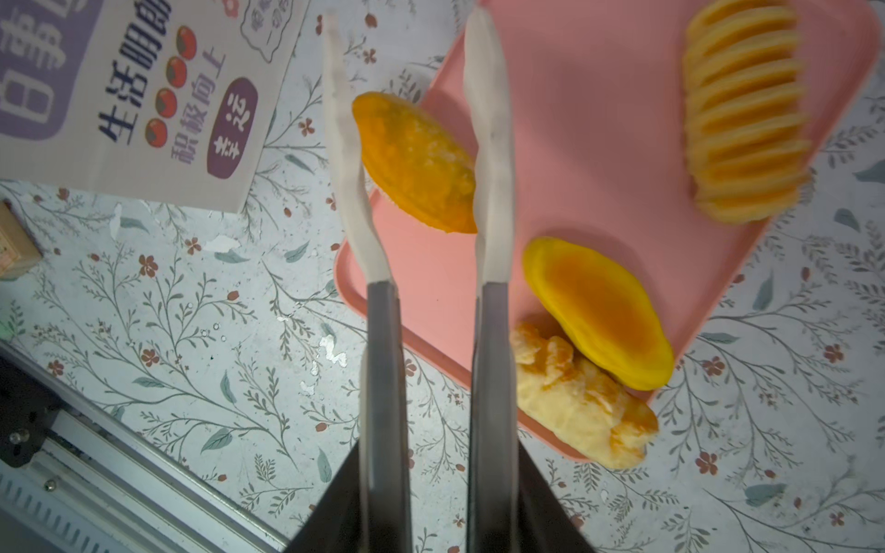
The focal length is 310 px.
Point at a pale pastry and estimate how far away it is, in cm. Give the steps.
Location: (584, 397)
Edge pixels: (552, 431), (598, 368)
Apparent size = sqrt((598 - 552)**2 + (431 - 368)**2) = 78 px
Real size ~ 5.2 cm
Depth = focal length * real size / apparent size = 310 * 5.2 / 78 = 20.7 cm
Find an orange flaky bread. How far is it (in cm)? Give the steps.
Location: (416, 162)
Edge pixels: (386, 196), (447, 133)
Apparent size = sqrt((447 - 386)**2 + (196 - 133)**2) = 88 px
Real size ~ 5.7 cm
Depth = focal length * real size / apparent size = 310 * 5.7 / 88 = 20.1 cm
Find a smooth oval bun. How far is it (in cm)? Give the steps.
Location: (598, 311)
Edge pixels: (568, 336), (638, 280)
Apparent size = sqrt((638 - 568)**2 + (336 - 280)**2) = 90 px
Real size ~ 6.0 cm
Depth = focal length * real size / apparent size = 310 * 6.0 / 90 = 20.7 cm
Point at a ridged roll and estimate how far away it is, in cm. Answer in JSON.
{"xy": [747, 109], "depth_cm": 20.3}
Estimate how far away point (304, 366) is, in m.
0.271
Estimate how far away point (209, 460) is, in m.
0.280
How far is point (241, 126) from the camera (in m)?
0.238
